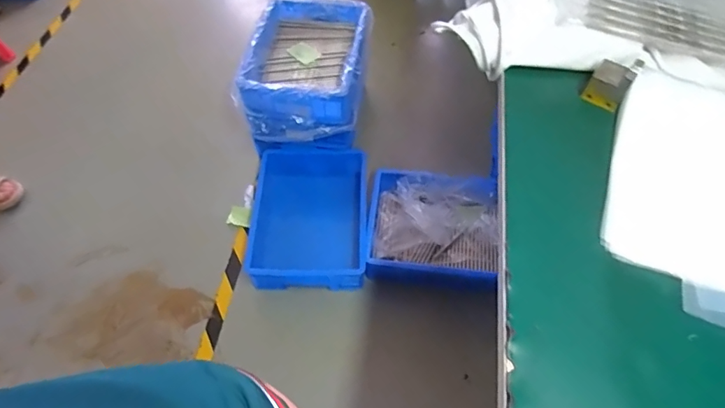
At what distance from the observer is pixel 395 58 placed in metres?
1.783

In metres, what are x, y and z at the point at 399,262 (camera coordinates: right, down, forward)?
(0.094, 0.148, 1.183)

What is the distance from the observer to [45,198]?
1.370 meters

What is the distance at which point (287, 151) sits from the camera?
136.6cm

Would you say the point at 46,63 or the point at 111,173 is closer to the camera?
the point at 111,173

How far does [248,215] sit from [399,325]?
52.0 cm

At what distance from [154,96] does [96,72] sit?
0.252 m

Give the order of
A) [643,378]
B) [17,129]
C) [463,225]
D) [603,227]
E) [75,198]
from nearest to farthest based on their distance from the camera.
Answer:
[643,378] < [603,227] < [463,225] < [75,198] < [17,129]

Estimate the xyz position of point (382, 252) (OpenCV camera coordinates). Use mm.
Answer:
(49, 124, 1180)

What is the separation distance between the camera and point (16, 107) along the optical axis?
1.583 metres

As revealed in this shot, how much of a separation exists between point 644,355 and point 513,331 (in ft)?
0.386

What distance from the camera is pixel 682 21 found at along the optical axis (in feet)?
1.953

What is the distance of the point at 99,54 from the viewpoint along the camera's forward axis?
5.861 feet

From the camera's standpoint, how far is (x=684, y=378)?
410mm

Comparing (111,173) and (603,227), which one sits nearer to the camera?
(603,227)

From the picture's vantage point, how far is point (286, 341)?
1187 mm

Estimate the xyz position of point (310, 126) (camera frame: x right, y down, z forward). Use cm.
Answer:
(-14.6, -21.6, 129.2)

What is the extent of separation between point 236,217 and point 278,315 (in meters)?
0.318

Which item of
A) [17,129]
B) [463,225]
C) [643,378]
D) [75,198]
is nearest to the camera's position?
[643,378]

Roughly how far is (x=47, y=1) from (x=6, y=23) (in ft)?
0.616

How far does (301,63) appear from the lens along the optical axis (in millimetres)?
1346

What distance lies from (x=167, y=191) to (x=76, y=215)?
274 millimetres

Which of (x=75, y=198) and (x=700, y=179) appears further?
(x=75, y=198)
